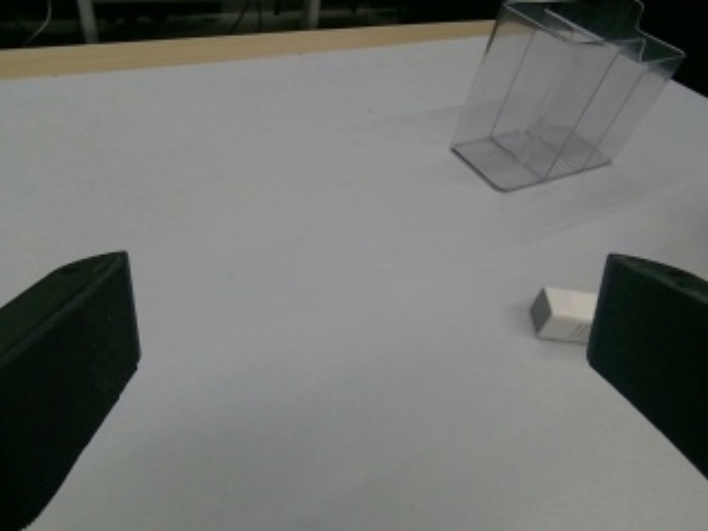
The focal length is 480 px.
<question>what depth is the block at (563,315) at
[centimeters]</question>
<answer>roughly 23.3 cm</answer>
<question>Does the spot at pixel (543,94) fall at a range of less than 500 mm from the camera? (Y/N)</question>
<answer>Y</answer>
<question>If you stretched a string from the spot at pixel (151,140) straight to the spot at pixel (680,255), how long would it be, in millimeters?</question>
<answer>roughly 351 mm</answer>
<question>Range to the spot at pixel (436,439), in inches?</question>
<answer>roughly 7.8 in</answer>
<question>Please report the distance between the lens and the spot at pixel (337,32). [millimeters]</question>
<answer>roughly 533 mm</answer>
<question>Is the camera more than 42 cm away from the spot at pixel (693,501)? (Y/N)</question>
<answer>N</answer>
